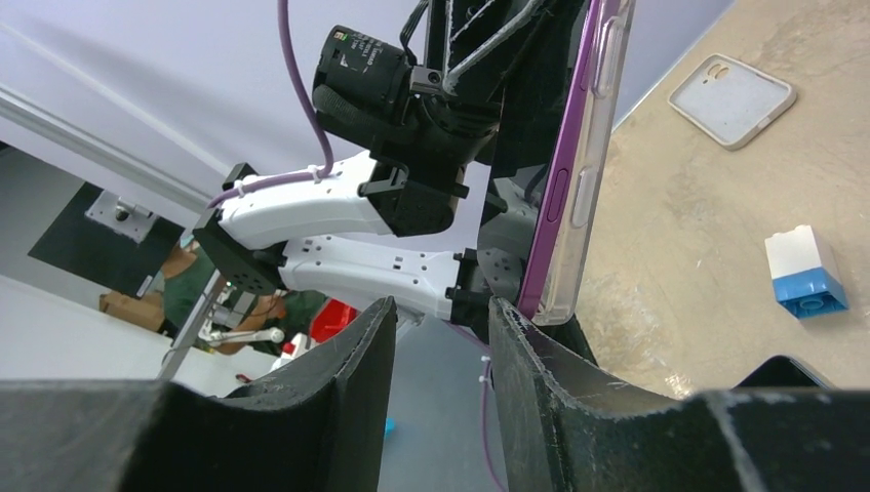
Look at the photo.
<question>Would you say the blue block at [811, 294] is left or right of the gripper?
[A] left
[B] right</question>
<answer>[B] right</answer>
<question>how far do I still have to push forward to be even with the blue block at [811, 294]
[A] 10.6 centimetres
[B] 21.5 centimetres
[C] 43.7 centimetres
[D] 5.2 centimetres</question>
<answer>[A] 10.6 centimetres</answer>
